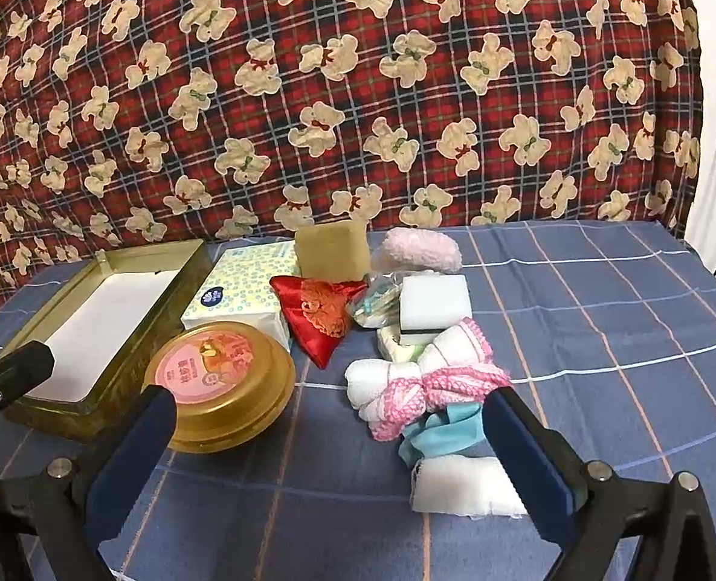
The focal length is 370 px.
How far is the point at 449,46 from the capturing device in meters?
0.386

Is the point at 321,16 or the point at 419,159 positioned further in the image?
the point at 419,159

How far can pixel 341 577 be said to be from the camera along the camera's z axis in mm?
158

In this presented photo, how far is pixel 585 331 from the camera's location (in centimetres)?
30.3

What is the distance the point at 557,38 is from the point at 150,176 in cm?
60.8

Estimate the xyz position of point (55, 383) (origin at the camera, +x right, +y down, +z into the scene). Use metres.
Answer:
(-0.312, 0.100, 0.283)

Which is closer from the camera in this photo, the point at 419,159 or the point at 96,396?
the point at 96,396

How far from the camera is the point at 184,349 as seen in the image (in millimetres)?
256

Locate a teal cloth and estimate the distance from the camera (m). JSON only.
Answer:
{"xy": [445, 434], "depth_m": 0.206}

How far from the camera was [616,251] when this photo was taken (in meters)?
0.416

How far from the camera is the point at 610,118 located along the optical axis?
0.408m

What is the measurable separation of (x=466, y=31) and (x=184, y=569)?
0.591 m

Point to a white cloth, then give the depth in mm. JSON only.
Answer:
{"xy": [463, 485], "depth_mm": 177}

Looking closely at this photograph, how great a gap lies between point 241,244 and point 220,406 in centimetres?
36.1

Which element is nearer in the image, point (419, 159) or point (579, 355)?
point (579, 355)

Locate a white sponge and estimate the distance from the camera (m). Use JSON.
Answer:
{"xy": [436, 301], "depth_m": 0.276}

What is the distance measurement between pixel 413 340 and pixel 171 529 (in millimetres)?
219

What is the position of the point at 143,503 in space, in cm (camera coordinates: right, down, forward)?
(-14.4, 14.9, 19.4)

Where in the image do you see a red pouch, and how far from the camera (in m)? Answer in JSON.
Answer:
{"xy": [317, 306], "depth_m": 0.310}

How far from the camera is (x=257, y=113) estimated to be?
1.390ft

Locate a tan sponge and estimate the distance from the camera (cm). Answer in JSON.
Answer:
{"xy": [332, 241], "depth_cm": 35.1}

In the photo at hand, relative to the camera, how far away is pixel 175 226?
521 millimetres

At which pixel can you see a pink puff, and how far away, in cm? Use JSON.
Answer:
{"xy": [420, 249], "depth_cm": 34.1}
